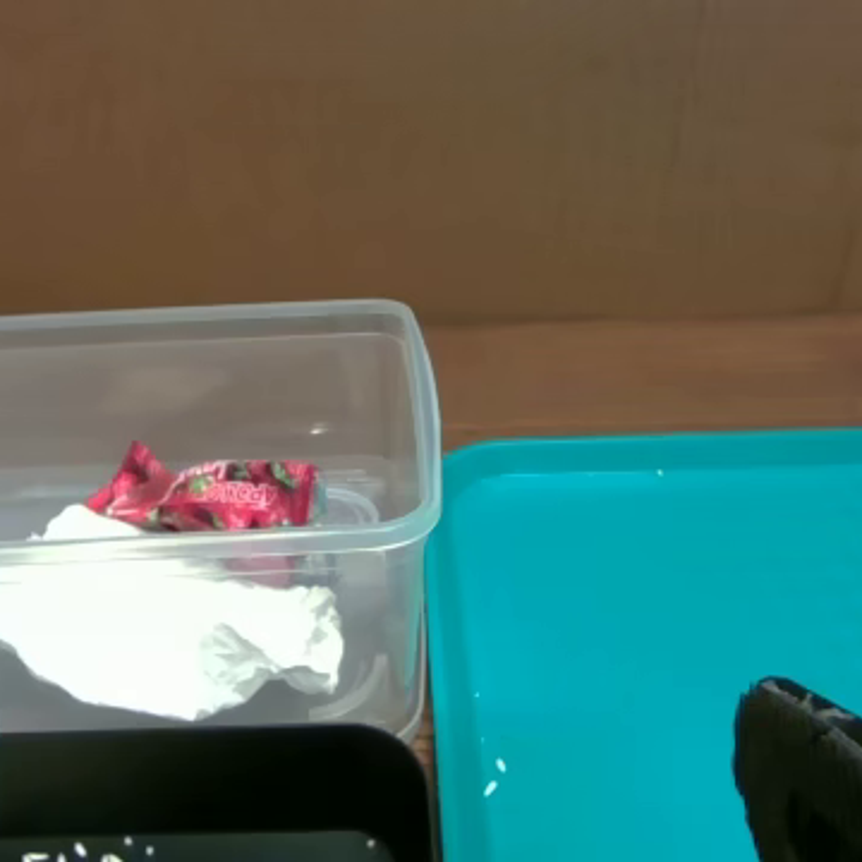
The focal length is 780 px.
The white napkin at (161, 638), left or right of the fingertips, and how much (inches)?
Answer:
The left/right gap between the gripper fingers and the white napkin measures 3.0 inches to the left.
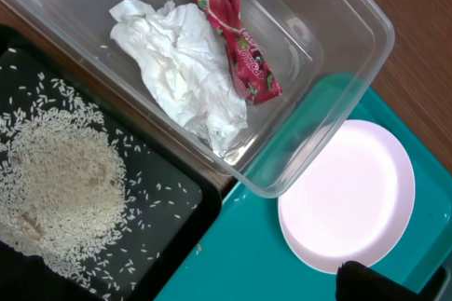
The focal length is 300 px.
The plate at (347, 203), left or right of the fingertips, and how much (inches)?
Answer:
The left/right gap between the gripper fingers and the plate at (347, 203) measures 7.6 inches to the right.
